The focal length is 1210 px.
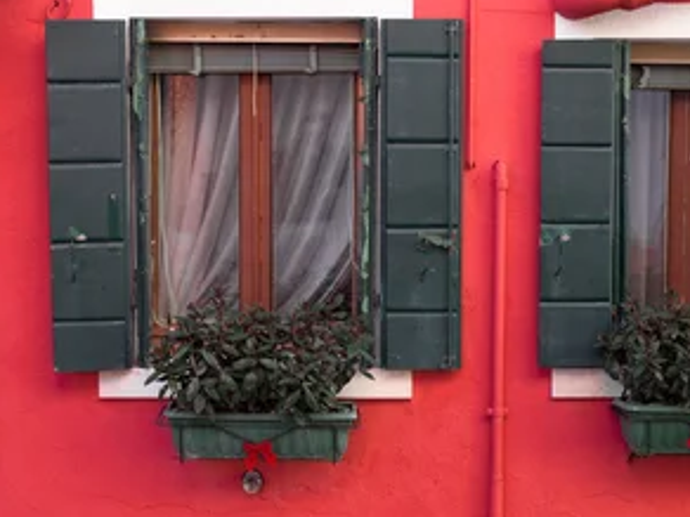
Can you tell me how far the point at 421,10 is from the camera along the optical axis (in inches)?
193

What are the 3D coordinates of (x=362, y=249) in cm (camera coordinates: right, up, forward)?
(7, 4, 494)

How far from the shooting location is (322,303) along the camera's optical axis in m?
5.09

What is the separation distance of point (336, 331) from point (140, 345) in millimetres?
832

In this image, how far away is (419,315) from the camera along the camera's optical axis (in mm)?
4889

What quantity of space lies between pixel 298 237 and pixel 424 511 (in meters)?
1.25

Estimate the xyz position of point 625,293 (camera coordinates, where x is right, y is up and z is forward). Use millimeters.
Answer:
(1147, -144, 5024)

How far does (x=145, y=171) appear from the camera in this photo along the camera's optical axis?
486cm

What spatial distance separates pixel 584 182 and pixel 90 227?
1981 millimetres

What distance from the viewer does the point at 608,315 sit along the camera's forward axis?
495 centimetres

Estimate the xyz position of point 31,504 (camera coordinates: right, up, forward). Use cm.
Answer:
(-129, -102, 499)

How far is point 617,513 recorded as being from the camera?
5.08 metres

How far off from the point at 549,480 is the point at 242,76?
2105mm

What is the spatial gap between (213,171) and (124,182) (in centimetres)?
45

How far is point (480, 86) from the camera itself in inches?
194

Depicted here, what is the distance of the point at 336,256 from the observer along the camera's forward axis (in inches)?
200

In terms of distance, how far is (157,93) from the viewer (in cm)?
500

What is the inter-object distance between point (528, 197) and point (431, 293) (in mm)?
569
